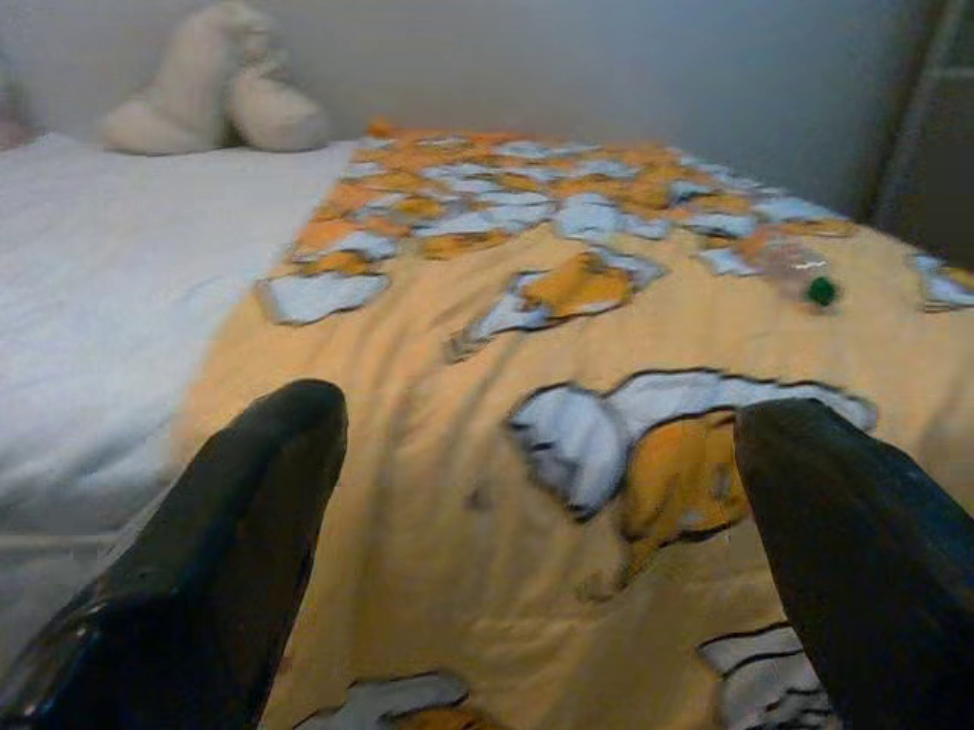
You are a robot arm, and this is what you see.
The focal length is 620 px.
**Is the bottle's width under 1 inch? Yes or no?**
no

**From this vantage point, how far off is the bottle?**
about 26.3 inches

